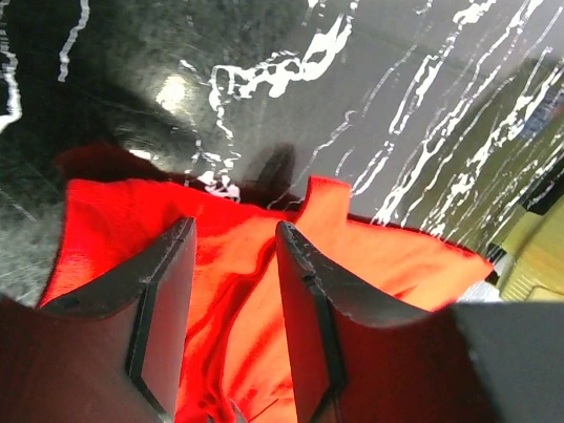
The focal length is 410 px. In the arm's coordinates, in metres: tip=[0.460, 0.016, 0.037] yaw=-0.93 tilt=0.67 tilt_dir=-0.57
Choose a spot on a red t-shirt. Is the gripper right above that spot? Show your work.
Red t-shirt: at (396, 255)
Where the gripper would land: (213, 206)
Gap right in the image ≈ 0.165 m
Gap up in the image ≈ -0.135 m
Image right, in the arm's axes = (cos(yaw), sin(yaw)) = (cos(-0.93), sin(-0.93)) = (0.598, -0.802)
Image up, in the arm's axes = (-sin(yaw), cos(yaw)) = (0.802, 0.598)
Move = gap right * image right + gap up * image up = 0.165 * (0.598, -0.802) + (-0.135) * (0.802, 0.598) = (-0.010, -0.213) m
Goal = tip + move = (0.460, 0.016) + (-0.010, -0.213) = (0.450, -0.197) m
Distance to move = sqrt((-0.010)^2 + (-0.213)^2) = 0.213 m
Lined up (within 0.02 m)? 0.213 >= 0.02, so no
